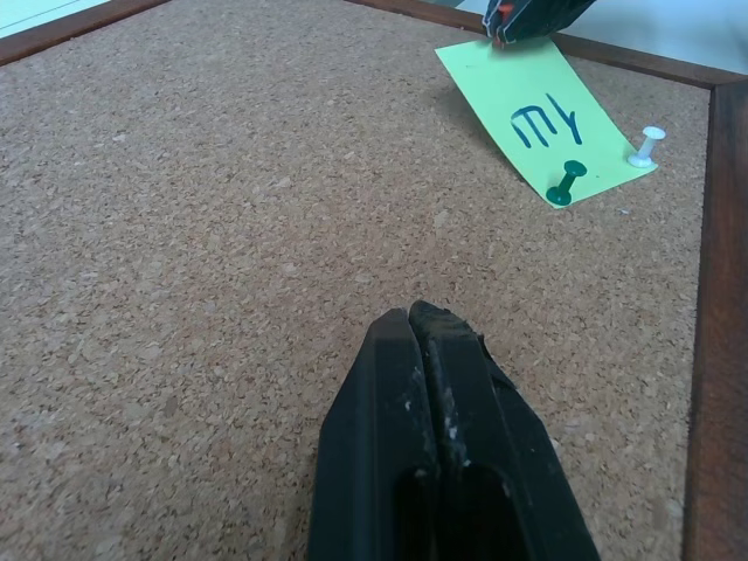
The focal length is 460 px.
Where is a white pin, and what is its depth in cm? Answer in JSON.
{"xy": [643, 158], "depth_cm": 15.5}
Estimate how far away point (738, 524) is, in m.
0.082
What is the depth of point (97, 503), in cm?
8.1
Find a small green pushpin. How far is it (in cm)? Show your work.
Location: (559, 195)
Edges: (555, 202), (577, 161)
Apparent span = sqrt((577 - 555)**2 + (202 - 161)**2) = 47 px
Actual span ~ 1.4 cm
Depth = focal length * actual span / apparent span = 460 * 1.4 / 47 = 13.7 cm
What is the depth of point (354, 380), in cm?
7.9
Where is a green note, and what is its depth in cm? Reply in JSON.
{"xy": [523, 90], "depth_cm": 17.1}
